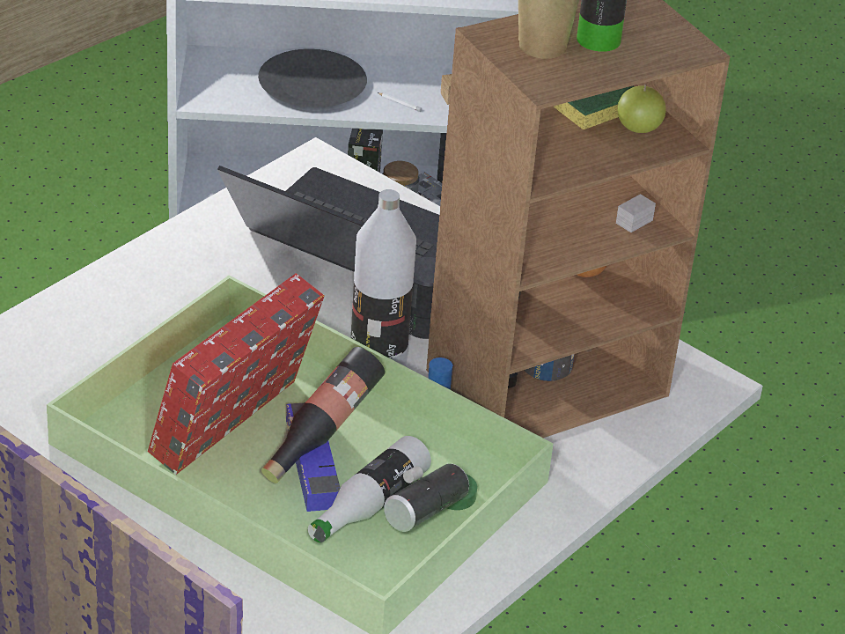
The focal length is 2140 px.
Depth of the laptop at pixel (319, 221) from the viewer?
3.33 meters

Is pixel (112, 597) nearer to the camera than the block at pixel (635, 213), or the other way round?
pixel (112, 597)

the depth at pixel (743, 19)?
6.05 meters

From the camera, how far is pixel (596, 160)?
2.93 meters

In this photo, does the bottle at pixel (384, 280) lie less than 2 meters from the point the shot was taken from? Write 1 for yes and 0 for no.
0

